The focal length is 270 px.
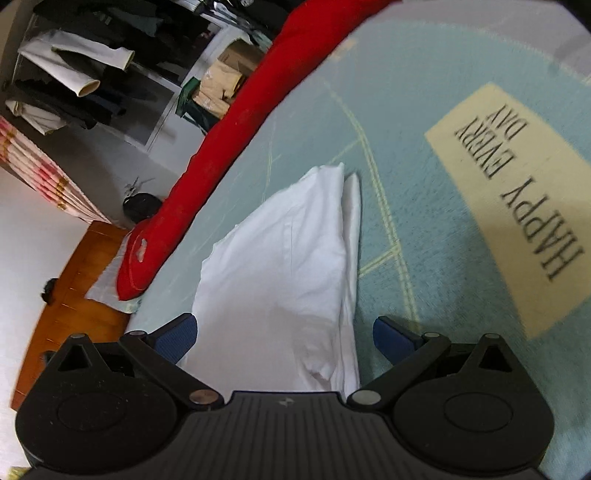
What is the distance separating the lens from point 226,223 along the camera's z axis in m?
0.441

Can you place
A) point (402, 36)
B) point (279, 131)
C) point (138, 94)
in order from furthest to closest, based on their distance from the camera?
point (138, 94) > point (279, 131) > point (402, 36)

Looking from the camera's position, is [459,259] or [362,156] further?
[362,156]

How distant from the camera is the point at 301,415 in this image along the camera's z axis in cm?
4.8

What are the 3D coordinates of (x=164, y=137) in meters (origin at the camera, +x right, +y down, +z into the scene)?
(-1.145, -1.065, 2.194)

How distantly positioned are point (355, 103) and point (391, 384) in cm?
29.6

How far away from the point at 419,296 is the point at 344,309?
4.9 centimetres

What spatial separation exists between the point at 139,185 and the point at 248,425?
2.635 metres

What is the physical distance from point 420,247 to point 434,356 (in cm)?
7.2

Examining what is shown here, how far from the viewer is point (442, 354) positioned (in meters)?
0.074

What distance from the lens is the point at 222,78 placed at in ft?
4.619

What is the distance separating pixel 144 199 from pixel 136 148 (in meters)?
0.762

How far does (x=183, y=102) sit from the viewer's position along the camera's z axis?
1.492 m

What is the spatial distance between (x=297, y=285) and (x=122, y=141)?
116.14 inches

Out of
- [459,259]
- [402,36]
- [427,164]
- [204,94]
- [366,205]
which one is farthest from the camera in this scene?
[204,94]

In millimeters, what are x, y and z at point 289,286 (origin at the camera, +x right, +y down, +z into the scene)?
(1, 26, 208)

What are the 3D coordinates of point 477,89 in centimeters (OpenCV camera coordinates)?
(13.2, -11.4, 13.1)

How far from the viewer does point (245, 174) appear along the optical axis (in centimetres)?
51.0

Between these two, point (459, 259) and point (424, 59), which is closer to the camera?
point (459, 259)

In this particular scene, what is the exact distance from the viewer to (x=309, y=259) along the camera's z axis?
0.662 feet

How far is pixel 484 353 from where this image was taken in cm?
6.6

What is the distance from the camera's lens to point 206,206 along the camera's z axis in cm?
70.9

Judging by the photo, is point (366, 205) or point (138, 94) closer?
point (366, 205)
